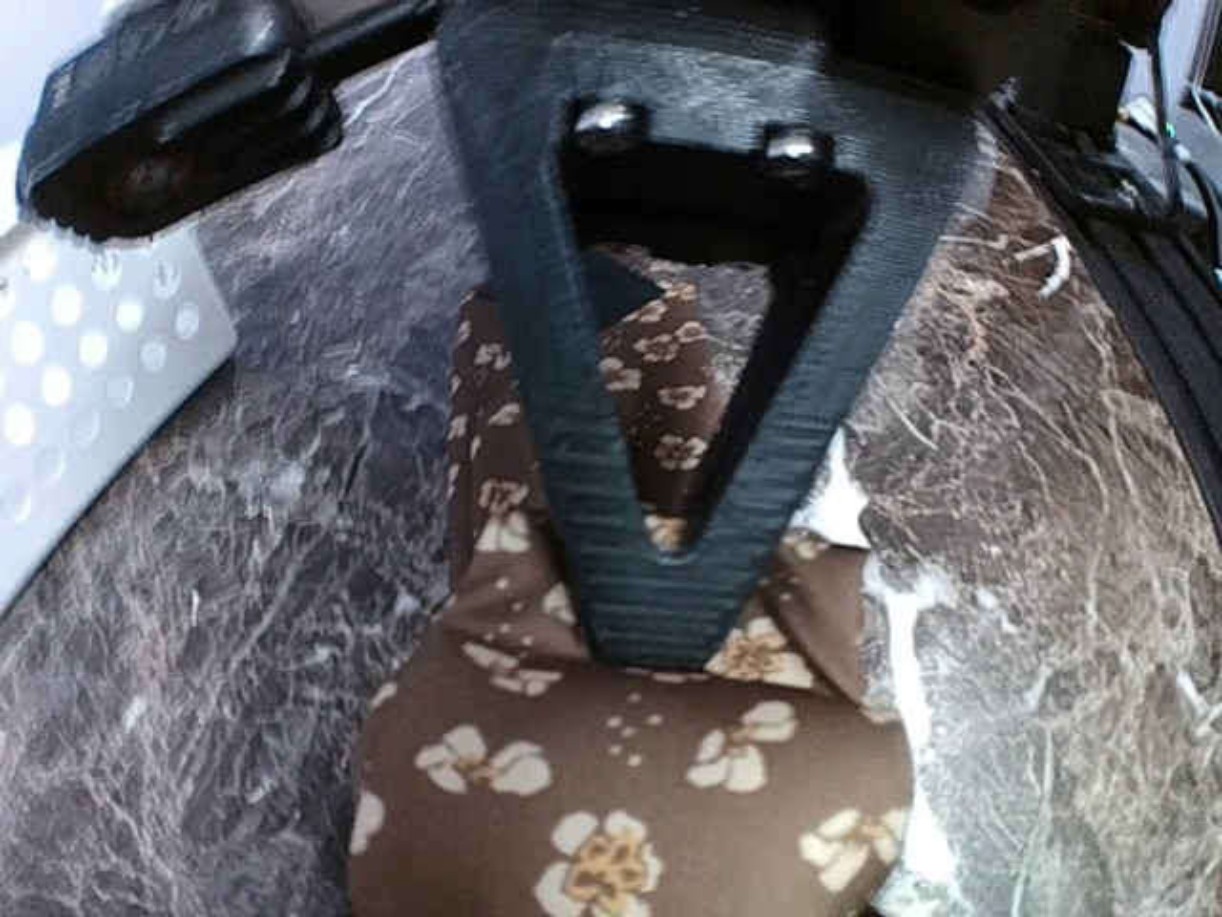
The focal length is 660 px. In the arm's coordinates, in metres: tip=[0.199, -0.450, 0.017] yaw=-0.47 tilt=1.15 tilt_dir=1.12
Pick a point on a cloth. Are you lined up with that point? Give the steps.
Cloth: at (631, 803)
Where the gripper would land if lowered straight down: (610, 808)
Gap right in the picture ~ 0.005 m
Gap up in the picture ~ -0.007 m
Picture right, in the arm's axes = (cos(yaw), sin(yaw)) = (cos(-0.47), sin(-0.47)) = (0.892, -0.453)
Picture up, in the arm's axes = (-sin(yaw), cos(yaw)) = (0.453, 0.892)
Move = gap right * picture right + gap up * picture up = 0.005 * (0.892, -0.453) + (-0.007) * (0.453, 0.892) = (0.001, -0.009) m
Target = tip + move = (0.199, -0.450) + (0.001, -0.009) = (0.200, -0.459) m
Distance to move = sqrt(0.001**2 + (-0.009)**2) = 0.009 m
Lined up (within 0.02 m)? 0.009 < 0.02, so yes
